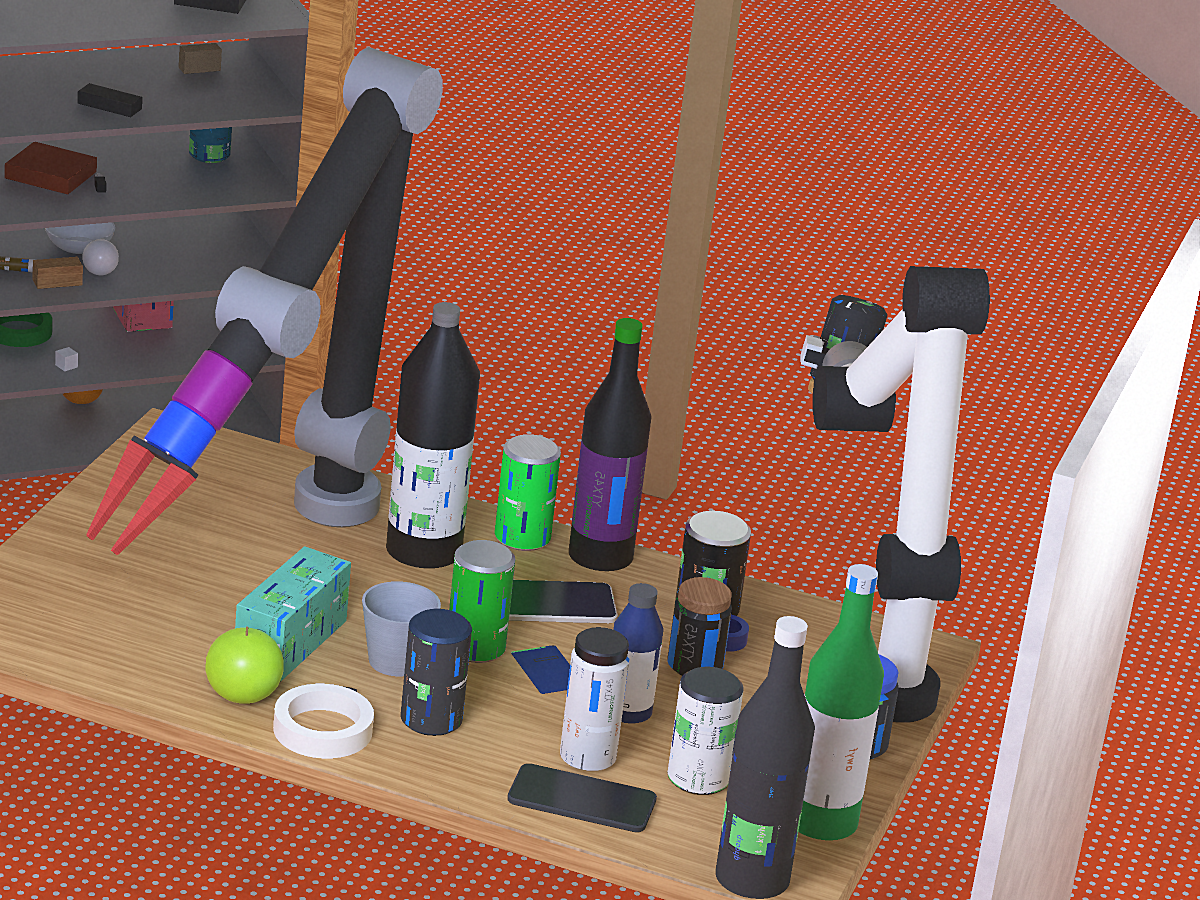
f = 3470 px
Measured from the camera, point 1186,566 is 5.64 meters away.
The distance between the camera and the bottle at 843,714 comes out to 3.49 meters.
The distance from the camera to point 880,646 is 3.77 meters.
